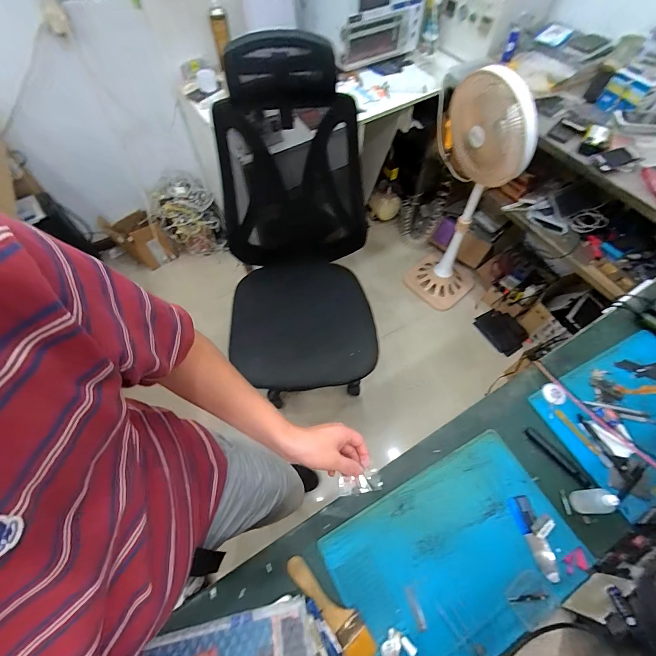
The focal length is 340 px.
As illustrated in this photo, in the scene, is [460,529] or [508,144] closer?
[460,529]

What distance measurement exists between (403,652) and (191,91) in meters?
1.602

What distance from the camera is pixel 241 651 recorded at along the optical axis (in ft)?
1.115

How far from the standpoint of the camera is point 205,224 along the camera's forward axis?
1.623 meters

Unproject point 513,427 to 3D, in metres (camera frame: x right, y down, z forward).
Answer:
(0.350, 0.187, 0.634)

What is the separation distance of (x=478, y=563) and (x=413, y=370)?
104.7cm

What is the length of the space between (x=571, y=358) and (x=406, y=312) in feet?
3.083

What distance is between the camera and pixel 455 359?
1546mm

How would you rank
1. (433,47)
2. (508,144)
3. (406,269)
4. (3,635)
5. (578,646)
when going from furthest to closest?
(406,269)
(433,47)
(508,144)
(578,646)
(3,635)

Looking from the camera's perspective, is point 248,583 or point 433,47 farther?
point 433,47

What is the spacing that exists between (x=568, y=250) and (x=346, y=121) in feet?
2.869

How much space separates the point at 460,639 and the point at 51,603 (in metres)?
0.530

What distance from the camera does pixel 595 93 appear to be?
3.789 ft

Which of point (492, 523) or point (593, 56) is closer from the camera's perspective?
point (492, 523)

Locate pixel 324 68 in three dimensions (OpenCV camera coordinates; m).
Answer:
(-0.010, -0.665, 0.862)

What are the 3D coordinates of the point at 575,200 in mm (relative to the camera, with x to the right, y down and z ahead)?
(922, -474, 1248)

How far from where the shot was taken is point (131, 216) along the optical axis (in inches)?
61.60

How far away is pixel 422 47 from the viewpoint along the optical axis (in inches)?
55.68

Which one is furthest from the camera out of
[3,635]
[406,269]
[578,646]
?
[406,269]

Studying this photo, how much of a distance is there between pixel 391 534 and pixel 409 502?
0.190 feet

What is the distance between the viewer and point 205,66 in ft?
3.836

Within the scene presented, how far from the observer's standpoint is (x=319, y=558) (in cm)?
53.3

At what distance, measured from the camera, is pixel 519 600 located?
19.81 inches
